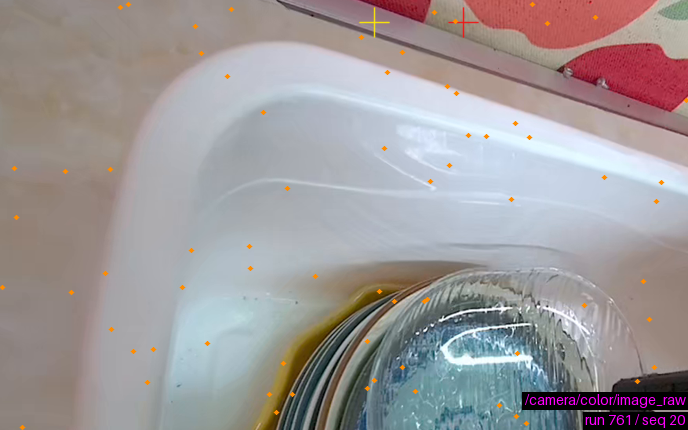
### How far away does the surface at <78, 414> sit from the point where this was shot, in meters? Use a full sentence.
The surface at <78, 414> appears at a camera distance of 0.108 metres.

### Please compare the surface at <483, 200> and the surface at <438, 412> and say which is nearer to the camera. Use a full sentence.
Looking at the surface at <483, 200> and the surface at <438, 412>, what sits nearer the lens is the surface at <483, 200>.

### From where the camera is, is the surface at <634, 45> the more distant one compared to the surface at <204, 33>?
Yes.

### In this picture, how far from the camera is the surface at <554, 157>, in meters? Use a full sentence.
The camera is separated from the surface at <554, 157> by 0.175 metres.

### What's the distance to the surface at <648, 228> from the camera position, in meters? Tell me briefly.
The depth at the surface at <648, 228> is 0.234 metres.

